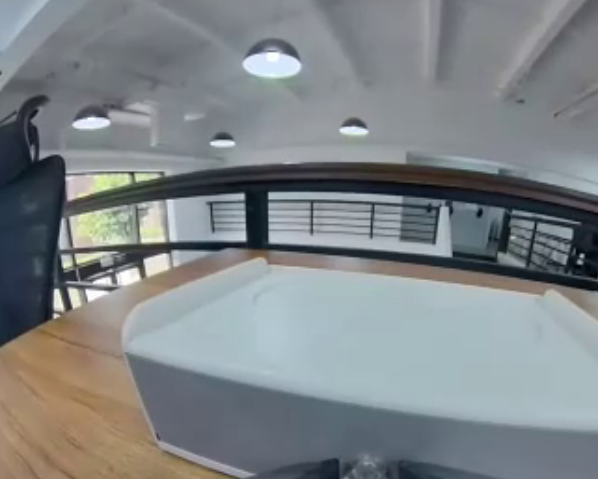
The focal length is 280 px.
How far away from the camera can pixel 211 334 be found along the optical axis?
137mm

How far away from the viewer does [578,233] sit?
2.48 metres

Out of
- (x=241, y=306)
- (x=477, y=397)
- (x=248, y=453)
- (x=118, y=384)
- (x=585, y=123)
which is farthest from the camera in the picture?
(x=585, y=123)

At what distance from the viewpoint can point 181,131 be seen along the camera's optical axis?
18.186ft

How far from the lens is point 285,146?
6.38 metres

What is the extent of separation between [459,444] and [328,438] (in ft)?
0.18

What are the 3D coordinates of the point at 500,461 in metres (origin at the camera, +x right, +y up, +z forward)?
(0.077, -0.084, 0.068)

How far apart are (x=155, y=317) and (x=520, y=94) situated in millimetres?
6047

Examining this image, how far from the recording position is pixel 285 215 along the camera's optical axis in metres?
6.59

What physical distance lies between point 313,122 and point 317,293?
20.478 feet

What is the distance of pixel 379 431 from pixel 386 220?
582.5cm

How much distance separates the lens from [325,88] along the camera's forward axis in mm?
5532

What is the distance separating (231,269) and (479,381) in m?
0.16

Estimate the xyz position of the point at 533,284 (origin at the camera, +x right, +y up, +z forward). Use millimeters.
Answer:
(496, -66, 469)

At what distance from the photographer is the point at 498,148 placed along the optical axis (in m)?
4.58

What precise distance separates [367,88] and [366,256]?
17.837 ft

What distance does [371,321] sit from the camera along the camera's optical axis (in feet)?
0.44

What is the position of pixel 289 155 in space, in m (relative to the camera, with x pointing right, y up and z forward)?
(-0.227, 1.808, 6.407)

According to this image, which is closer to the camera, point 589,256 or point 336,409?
point 336,409

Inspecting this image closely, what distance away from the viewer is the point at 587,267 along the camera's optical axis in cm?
229.9

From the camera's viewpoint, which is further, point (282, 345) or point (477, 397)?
point (282, 345)

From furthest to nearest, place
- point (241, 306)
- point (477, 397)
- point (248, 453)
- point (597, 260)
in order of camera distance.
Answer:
point (597, 260), point (241, 306), point (248, 453), point (477, 397)
